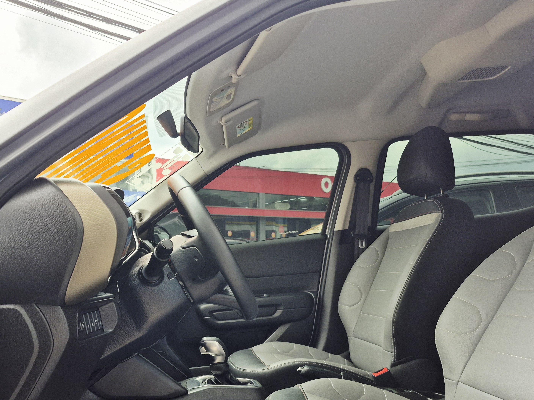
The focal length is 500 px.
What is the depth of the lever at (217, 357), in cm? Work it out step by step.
Edges: (206, 336), (231, 383)
Real size ≈ 14.9 cm
Size in the image = √((231 − 206)² + (383 − 336)²) = 53 px
Depth = focal length × real size ÷ size in the image = 500 × 14.9 ÷ 53 = 140.6 cm
